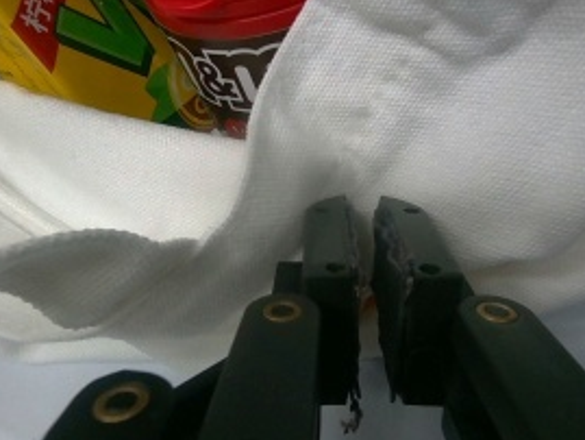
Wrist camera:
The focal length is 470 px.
Given 20cm, is the yellow drink box at [40, 22] nearer the camera than that? True or false?
True
Camera-to-point at [138, 338] range? (in centimeters)
9.6cm
Which of the point at [135, 229] and the point at [516, 166] is the camera farther from?
The point at [135, 229]
the depth at the point at [96, 116]? (in centimeters)
11.5cm
The yellow drink box at [40, 22] to the point at [138, 338], how far? (in centimeters)
7.3cm
What is the direct line distance between the point at [96, 116] and the point at [546, 238]? (in centimeters)
10.3cm
